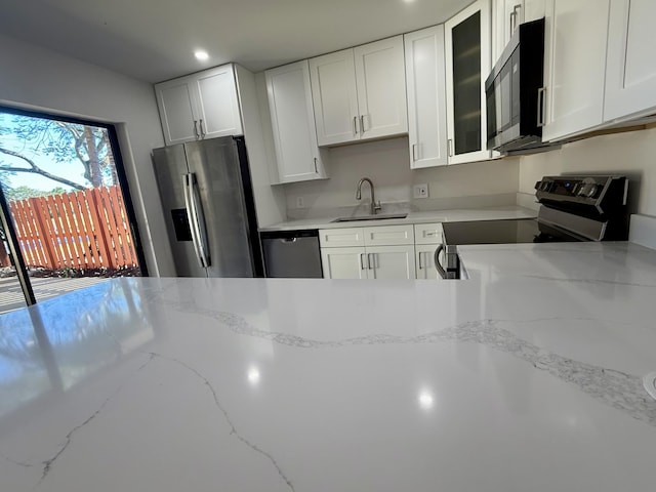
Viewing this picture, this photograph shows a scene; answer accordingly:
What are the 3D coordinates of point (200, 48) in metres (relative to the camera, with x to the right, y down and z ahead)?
(-0.94, -1.46, 2.23)

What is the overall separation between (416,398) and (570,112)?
117 centimetres

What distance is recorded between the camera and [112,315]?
88cm

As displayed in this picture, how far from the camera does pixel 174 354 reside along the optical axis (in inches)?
24.1

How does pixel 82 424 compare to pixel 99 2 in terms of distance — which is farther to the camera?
pixel 99 2

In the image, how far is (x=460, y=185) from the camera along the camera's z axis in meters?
2.71

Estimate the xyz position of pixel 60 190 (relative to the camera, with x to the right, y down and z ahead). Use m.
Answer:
(-1.95, -0.41, 2.21)

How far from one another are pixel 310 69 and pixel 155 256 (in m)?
2.15

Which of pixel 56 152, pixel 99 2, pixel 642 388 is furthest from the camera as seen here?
pixel 56 152

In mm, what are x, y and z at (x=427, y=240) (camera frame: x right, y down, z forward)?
(764, -43, 2309)

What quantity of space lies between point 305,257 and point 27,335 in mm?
1941

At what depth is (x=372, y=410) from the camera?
1.31 feet

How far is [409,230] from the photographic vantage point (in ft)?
7.70

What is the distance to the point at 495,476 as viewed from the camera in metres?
0.30

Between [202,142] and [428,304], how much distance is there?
95.7 inches

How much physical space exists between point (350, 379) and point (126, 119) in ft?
9.71

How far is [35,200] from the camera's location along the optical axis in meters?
2.04

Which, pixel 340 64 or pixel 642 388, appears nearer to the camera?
pixel 642 388

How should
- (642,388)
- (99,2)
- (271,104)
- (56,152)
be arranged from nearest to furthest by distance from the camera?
(642,388) → (99,2) → (56,152) → (271,104)

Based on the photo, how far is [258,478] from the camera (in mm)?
322

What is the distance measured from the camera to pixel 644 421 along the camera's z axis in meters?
0.35

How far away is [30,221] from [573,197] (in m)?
3.14

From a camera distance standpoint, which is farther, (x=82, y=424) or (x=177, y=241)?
(x=177, y=241)
